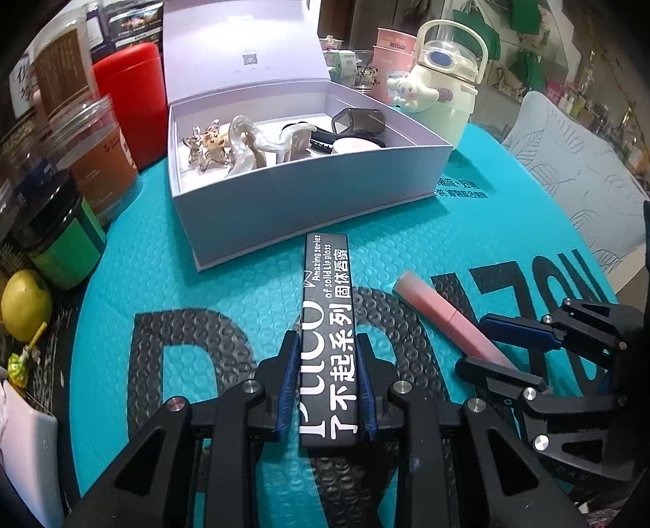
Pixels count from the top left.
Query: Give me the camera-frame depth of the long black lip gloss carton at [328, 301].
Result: 11.9 cm
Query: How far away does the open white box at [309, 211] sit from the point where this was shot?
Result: 15.9 cm
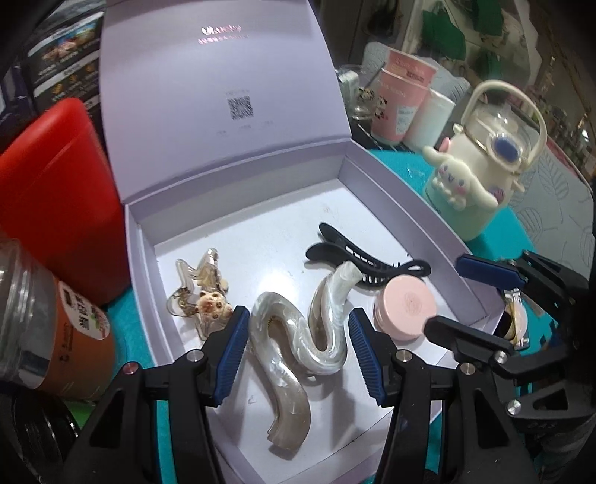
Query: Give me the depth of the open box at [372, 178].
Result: 21.1 cm
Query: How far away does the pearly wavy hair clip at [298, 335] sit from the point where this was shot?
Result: 11.9 cm
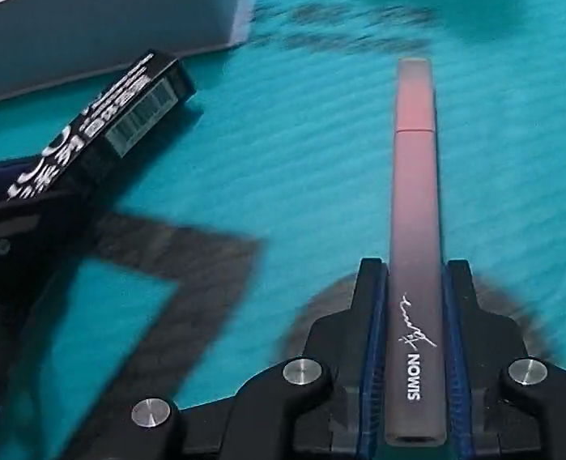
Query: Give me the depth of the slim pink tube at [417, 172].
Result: 14.2 cm
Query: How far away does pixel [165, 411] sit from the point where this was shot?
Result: 7.6 cm
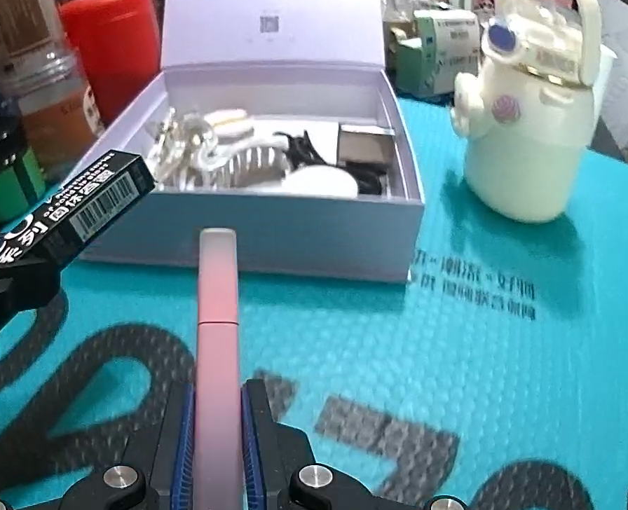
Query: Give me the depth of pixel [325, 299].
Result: 24.9 cm
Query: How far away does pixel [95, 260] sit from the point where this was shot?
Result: 26.6 cm
